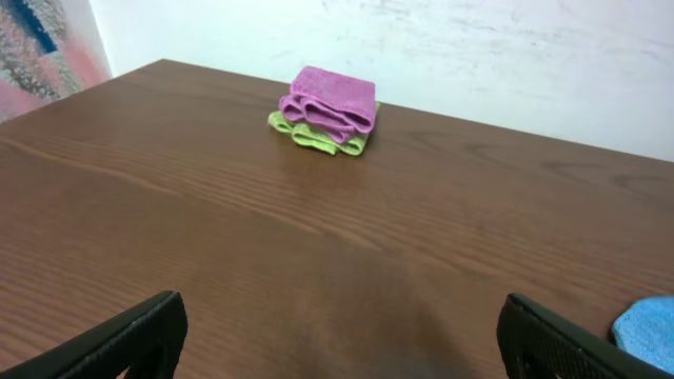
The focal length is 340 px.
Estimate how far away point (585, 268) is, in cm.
33.4
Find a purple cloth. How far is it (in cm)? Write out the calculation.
Pixel: (329, 101)
Endpoints: (288, 94), (374, 118)
Span in the image = √((374 − 288)² + (118 − 94)²) = 89 px
Actual span ≈ 10.9 cm
Depth = focal length × actual span ÷ span in the image = 340 × 10.9 ÷ 89 = 41.6 cm
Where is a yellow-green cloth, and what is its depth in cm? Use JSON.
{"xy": [308, 136], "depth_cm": 44.2}
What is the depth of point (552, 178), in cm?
46.3
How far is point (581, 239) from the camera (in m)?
0.37
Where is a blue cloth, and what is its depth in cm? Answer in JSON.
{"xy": [645, 325], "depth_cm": 28.6}
